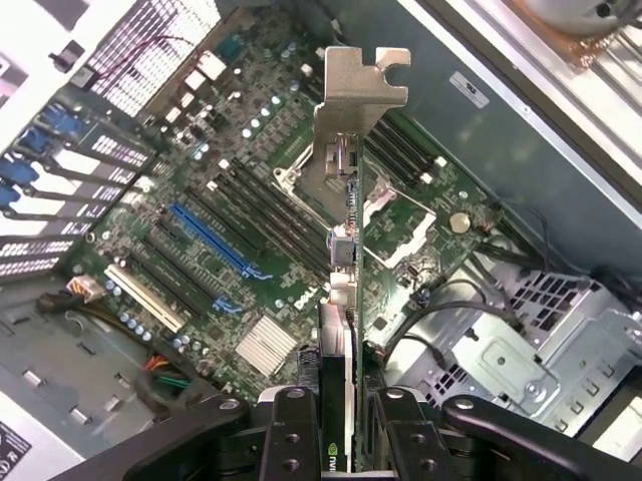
Q1. What's the spatial distance between the surface at (83,141) and the dull-silver metal bracket at pixel (353,95)?
A1. Approx. 224 mm.

Q2. farther from camera: the surface at (462,195) or the dull-silver metal bracket at pixel (353,95)?
A2. The surface at (462,195).

Q3. Estimate how far from the lens the surface at (410,92) is.
A3. Approx. 330 mm.

Q4. Work out how far the surface at (378,130) is from the camera's viewpoint.
A4. Approx. 372 mm.

Q5. how far apart the surface at (378,130) and the surface at (410,92)
A5. Approx. 51 mm.

Q6. The surface at (134,149): how much farther than the surface at (83,141)?
A6. Approx. 64 mm.

